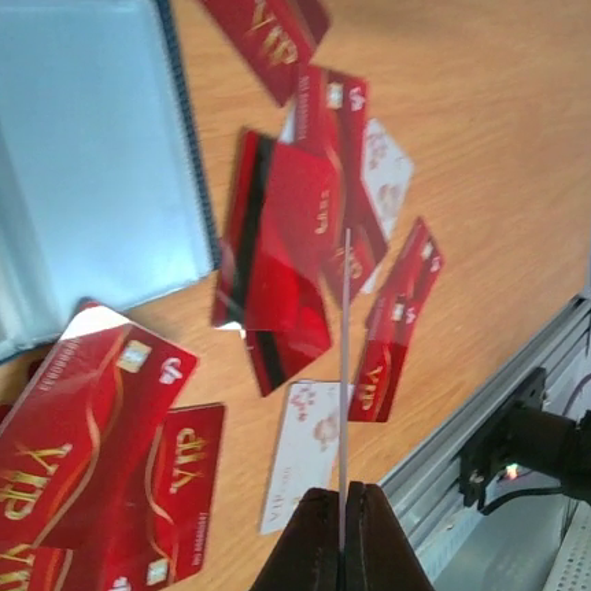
real length of the red credit card @ (85,418)? (in meters) -> 0.085 metres, roughly.
I'm wondering how far the red credit card @ (85,418) is from the red VIP card @ (155,549). (in meters) -> roughly 0.080 metres
hey which is further back, the red VIP card @ (155,549) or the red credit card @ (85,418) -> The red VIP card is further.
